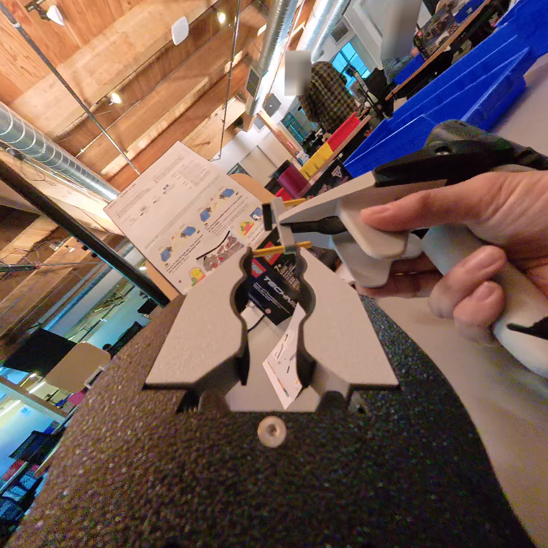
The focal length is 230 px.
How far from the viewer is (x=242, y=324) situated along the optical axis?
8.1 centimetres

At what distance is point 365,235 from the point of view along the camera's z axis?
0.133 metres

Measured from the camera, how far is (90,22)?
2424 mm

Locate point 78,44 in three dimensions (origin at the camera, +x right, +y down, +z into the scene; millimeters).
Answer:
(-2119, -2490, 2490)

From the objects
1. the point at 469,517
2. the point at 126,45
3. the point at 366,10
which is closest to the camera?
the point at 469,517

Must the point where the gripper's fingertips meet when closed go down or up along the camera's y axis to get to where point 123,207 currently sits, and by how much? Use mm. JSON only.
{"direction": "up", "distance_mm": 163}

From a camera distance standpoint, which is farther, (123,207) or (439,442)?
(123,207)

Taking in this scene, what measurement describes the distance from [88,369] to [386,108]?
438.7 centimetres

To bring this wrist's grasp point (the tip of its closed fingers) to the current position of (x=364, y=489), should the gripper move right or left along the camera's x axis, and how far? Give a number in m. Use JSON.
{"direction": "right", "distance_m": 0.017}

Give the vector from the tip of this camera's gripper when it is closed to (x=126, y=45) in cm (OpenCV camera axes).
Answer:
(-170.6, -262.0, 249.8)

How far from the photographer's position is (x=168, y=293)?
0.524 metres

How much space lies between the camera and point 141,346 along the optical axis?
0.240 feet

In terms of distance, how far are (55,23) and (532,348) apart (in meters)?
3.925

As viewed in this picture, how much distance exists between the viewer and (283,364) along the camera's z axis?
34.1 centimetres

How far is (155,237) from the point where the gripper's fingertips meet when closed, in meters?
0.505

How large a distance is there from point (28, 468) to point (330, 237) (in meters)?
5.508

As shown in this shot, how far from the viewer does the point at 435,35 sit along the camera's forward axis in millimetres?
2334

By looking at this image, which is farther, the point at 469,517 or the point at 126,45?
the point at 126,45

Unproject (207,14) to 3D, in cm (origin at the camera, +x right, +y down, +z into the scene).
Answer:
(-100.3, -390.6, 346.0)

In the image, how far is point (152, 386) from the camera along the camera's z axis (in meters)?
0.063

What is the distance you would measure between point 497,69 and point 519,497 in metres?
0.607

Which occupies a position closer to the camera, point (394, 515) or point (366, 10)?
point (394, 515)

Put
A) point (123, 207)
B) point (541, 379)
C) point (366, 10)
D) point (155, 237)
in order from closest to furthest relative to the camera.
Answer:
point (541, 379), point (155, 237), point (123, 207), point (366, 10)

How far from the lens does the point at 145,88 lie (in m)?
3.647

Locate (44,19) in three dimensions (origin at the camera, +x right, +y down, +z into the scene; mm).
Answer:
(-2023, -2241, 2023)

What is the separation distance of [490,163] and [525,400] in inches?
5.40

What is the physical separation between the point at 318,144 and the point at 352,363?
272.8 centimetres
